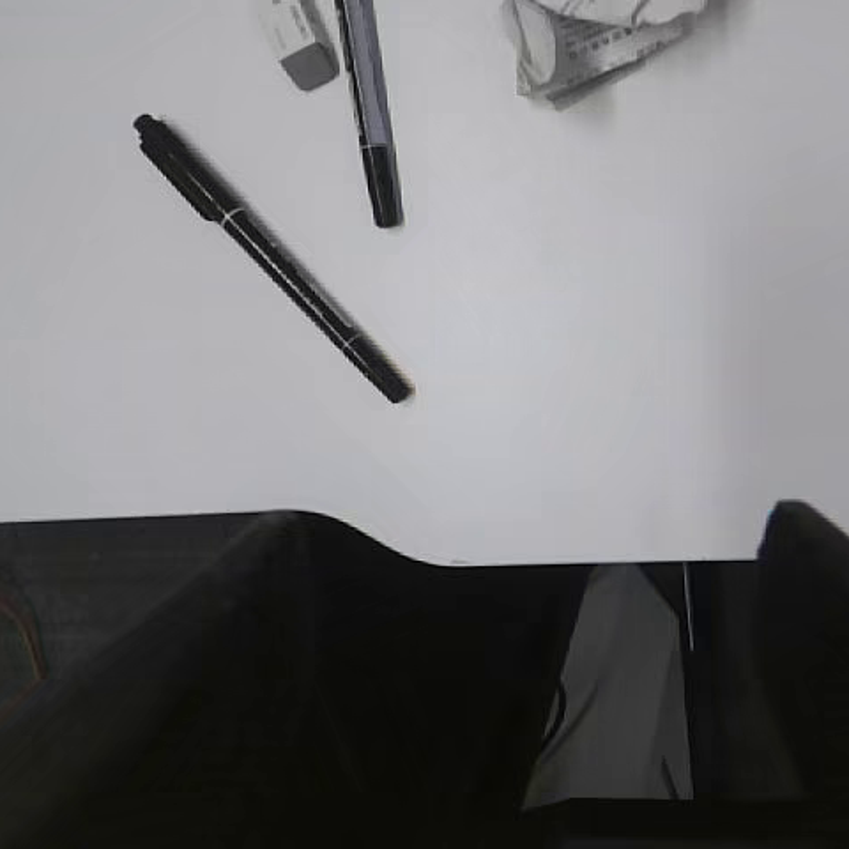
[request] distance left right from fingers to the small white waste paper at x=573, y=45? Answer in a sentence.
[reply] Measured sideways from the fingers, the position of the small white waste paper at x=573, y=45 is 1.6 centimetres to the right.
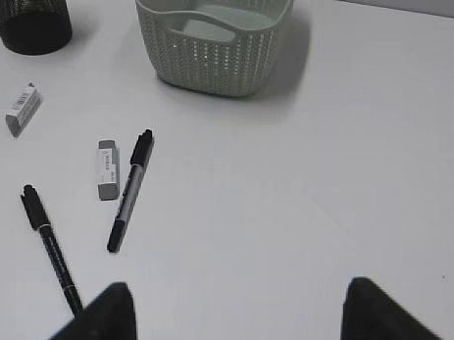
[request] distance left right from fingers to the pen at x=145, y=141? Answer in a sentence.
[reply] Measured sideways from the fingers, the position of the pen at x=145, y=141 is 8.5 centimetres to the left.
